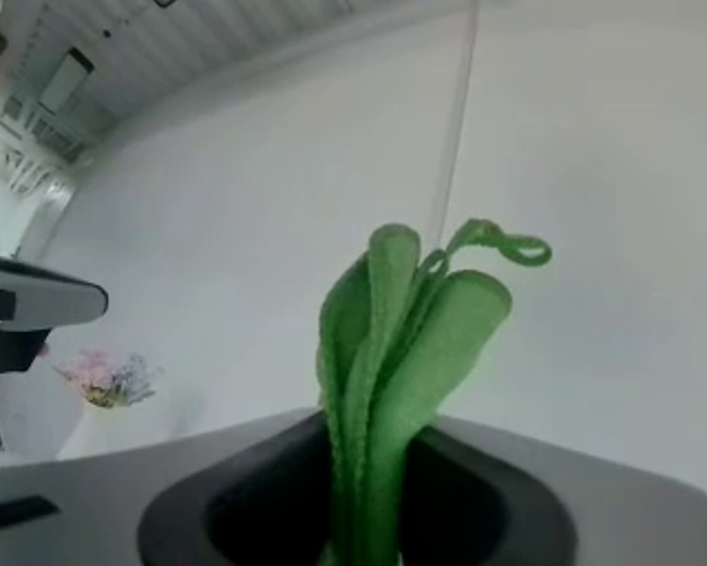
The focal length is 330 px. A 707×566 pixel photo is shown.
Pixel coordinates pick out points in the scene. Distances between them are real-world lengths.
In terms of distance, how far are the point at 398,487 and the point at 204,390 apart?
29.16 inches

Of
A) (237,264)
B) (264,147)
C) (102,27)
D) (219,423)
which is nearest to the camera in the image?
(219,423)

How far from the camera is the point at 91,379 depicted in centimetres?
50.6

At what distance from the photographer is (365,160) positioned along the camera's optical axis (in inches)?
29.74

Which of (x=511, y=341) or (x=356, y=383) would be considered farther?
(x=511, y=341)

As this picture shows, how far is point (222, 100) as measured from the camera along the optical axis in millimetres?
1421

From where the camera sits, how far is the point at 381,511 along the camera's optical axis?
0.09 meters

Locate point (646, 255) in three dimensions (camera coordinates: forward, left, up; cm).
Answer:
(39.4, -43.3, 3.1)

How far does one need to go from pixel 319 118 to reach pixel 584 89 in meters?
0.72

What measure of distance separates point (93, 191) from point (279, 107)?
1.89 meters

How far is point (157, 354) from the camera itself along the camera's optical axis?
85.5 centimetres

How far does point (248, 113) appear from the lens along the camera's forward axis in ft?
3.93

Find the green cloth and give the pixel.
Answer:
(392, 337)

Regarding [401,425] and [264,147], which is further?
[264,147]

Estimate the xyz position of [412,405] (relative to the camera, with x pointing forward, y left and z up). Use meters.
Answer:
(0.095, -0.017, -0.036)

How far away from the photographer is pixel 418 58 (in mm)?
831

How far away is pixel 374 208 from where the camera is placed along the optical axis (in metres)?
0.68

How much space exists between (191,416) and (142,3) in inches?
86.59
